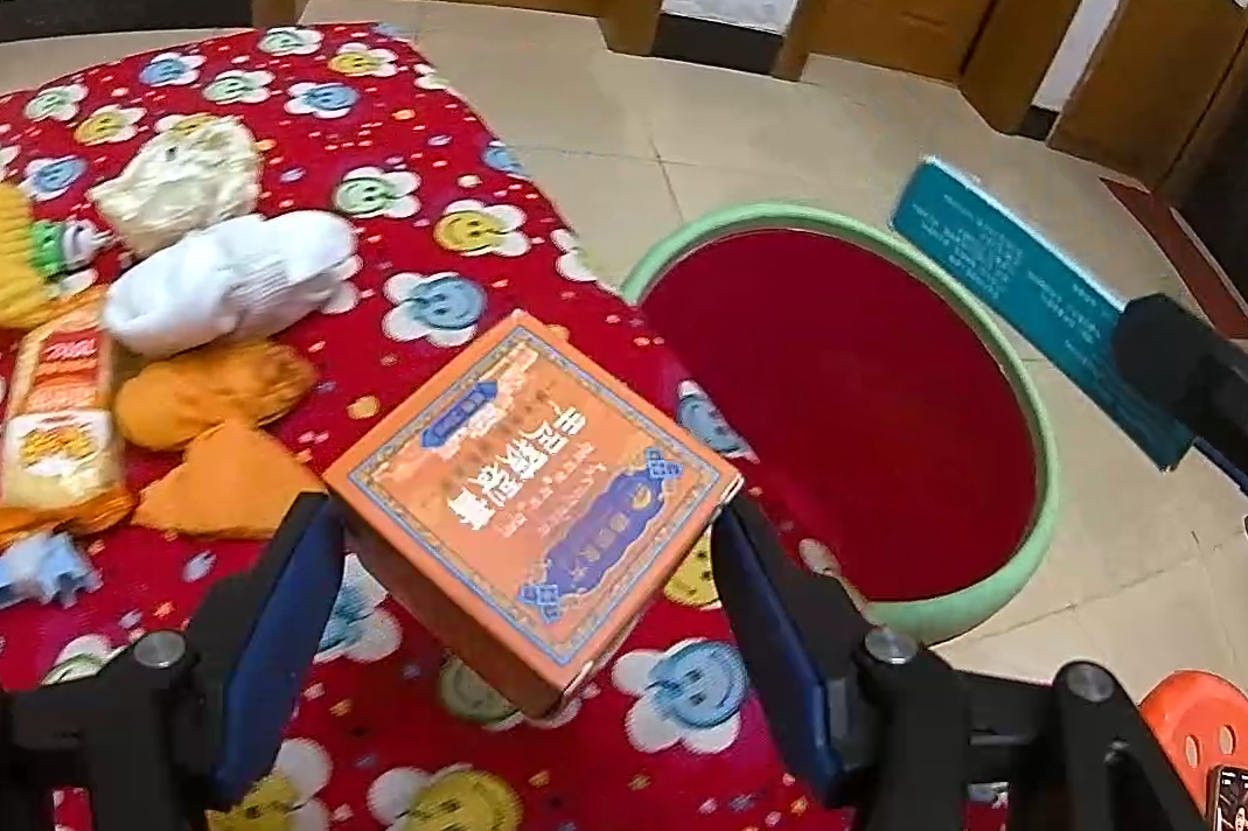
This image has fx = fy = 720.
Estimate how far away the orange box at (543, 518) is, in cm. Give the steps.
Physical size ≈ 4.6 cm
Endpoints: (400, 404), (648, 602)
Size in pixels = √((648 - 400)² + (602 - 404)²) = 317 px
Distance = focal length × physical size / size in pixels = 720 × 4.6 / 317 = 10.4 cm
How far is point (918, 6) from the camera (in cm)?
188.1
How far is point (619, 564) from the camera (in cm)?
9.4
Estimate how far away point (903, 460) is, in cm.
41.0
